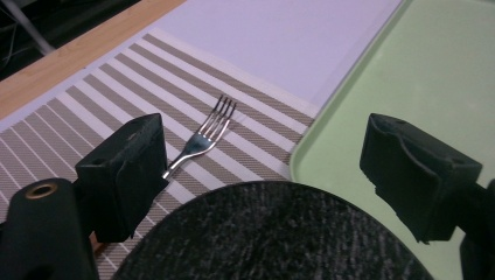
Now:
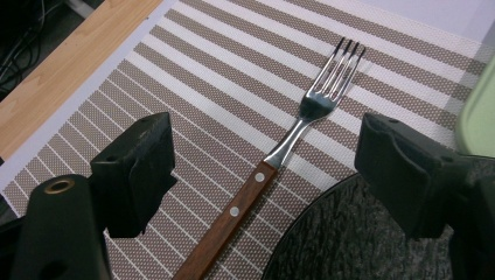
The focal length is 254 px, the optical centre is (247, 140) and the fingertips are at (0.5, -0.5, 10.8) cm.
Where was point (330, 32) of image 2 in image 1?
[217, 89]
